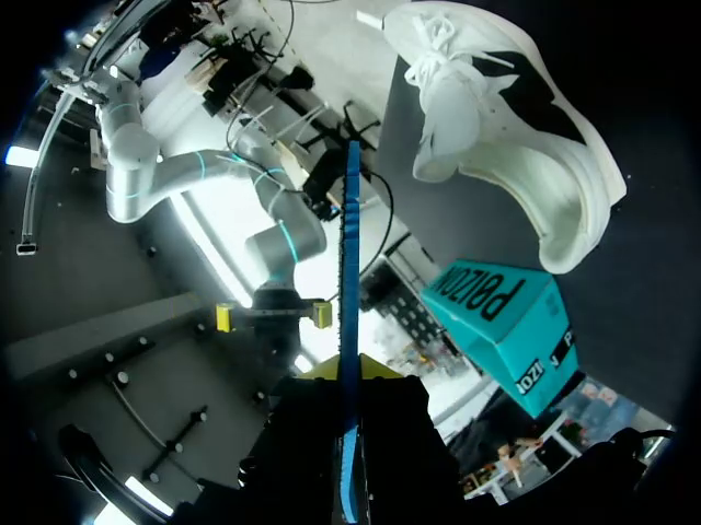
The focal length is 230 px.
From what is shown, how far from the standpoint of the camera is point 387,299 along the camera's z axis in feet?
9.282

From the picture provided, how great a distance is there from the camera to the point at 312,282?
126.95 inches

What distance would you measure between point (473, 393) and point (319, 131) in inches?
177.21

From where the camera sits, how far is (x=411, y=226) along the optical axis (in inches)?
32.59

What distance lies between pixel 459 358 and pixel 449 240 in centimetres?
316.1

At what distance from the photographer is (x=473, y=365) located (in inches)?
117.06

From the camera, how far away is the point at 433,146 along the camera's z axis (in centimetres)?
12.1

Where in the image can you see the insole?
[348,253]

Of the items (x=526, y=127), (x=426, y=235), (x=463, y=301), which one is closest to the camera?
(x=526, y=127)

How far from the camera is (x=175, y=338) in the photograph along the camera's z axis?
2.146m

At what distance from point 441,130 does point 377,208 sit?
10.361 ft

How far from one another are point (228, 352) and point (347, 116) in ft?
11.236

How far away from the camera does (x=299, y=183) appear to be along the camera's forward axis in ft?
10.120

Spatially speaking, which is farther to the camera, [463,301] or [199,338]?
[199,338]

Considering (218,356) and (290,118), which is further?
(290,118)

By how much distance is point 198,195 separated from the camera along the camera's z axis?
312.8 centimetres

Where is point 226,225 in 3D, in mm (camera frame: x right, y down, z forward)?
(-1940, -660, 3180)

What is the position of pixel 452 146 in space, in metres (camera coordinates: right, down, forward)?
(0.059, -0.071, 0.111)
